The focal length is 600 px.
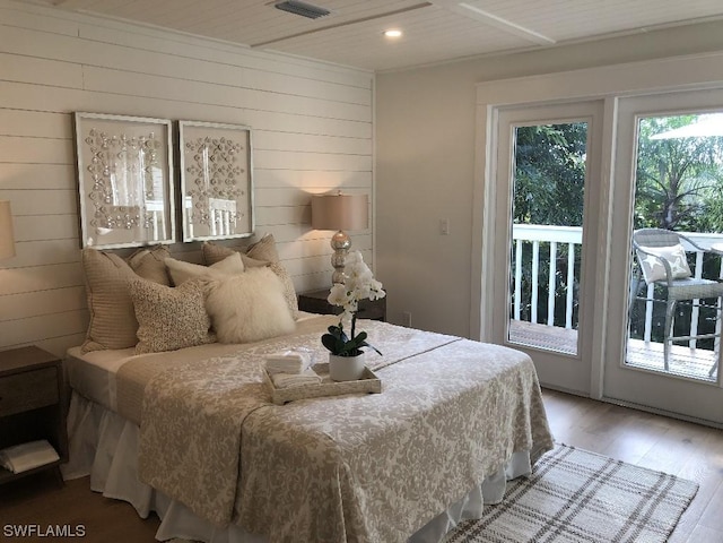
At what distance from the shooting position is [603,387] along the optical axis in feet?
13.4

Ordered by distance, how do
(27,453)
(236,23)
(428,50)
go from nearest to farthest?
(27,453) < (236,23) < (428,50)

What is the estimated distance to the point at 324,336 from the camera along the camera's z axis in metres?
2.59

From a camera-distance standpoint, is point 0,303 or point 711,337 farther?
point 711,337

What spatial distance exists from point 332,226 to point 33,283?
77.1 inches

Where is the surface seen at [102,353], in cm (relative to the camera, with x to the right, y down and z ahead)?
(-133, 42, 310)

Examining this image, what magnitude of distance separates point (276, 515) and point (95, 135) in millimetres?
2331

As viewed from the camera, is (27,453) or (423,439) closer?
(423,439)

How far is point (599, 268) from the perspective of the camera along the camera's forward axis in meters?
3.98

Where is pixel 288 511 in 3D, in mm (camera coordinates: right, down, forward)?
(-246, 811, 2037)

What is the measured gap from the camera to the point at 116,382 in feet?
9.38

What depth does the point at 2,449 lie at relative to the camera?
9.89 ft

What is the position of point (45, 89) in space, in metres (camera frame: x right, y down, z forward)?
(-1.65, -0.95, 3.15)

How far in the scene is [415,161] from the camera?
4.81 m

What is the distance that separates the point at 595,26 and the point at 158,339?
9.93 ft

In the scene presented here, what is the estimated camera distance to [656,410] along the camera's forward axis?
3.89 m

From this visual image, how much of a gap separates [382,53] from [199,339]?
7.91ft

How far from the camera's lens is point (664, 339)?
12.6ft

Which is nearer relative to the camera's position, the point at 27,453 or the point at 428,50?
the point at 27,453

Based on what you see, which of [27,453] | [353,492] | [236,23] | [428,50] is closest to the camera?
[353,492]

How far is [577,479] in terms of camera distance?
306cm

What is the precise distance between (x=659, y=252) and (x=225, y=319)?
2701 millimetres

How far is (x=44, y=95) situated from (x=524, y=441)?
9.90 ft
